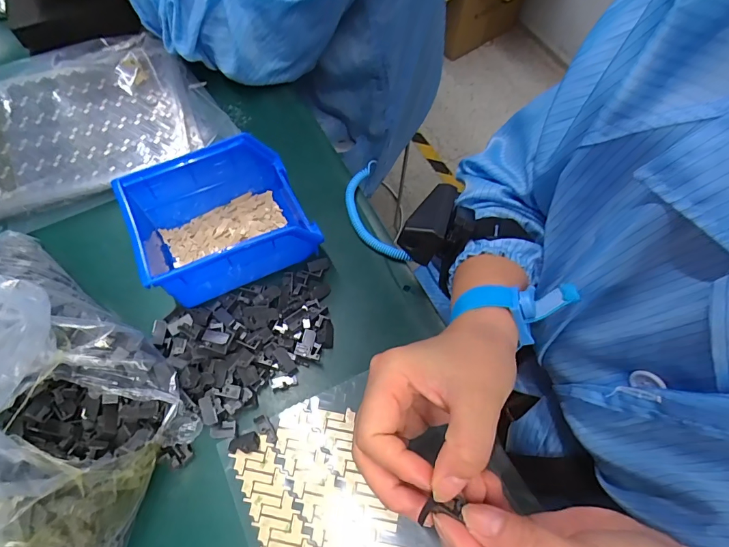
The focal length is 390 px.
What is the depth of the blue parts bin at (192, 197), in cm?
33.4
